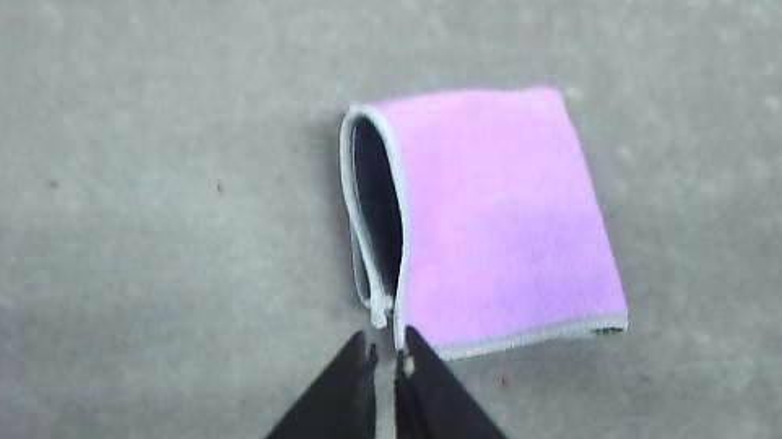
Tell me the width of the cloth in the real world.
11.8 cm

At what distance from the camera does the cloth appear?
33.3 cm

